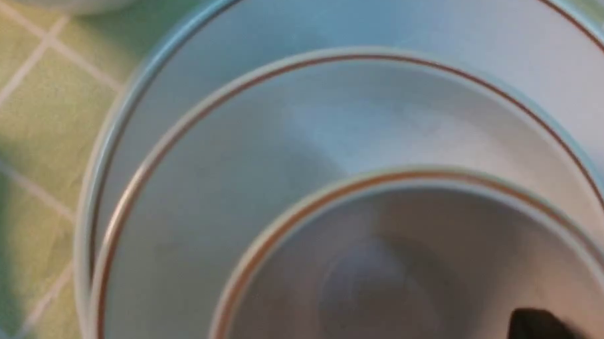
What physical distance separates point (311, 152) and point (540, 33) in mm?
81

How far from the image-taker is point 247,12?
0.183m

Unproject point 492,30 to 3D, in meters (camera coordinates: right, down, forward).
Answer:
(0.059, -0.043, 0.184)

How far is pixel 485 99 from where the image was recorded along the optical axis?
171 mm

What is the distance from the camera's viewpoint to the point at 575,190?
0.576 ft

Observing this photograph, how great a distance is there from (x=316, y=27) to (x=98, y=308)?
0.326ft

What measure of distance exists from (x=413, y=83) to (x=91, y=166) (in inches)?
3.86

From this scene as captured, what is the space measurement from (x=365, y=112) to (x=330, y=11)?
0.109 feet

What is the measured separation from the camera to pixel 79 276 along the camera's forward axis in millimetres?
180

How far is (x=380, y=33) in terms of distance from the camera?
7.21 inches

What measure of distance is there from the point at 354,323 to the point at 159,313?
0.173 feet

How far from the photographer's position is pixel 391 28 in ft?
0.602

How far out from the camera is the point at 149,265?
16.5cm

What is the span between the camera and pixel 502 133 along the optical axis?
17.4cm

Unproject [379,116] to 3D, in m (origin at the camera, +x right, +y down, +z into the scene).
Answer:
(0.022, -0.015, 0.174)

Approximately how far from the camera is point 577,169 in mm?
177

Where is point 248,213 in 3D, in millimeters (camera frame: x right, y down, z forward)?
(-15, 12, 169)
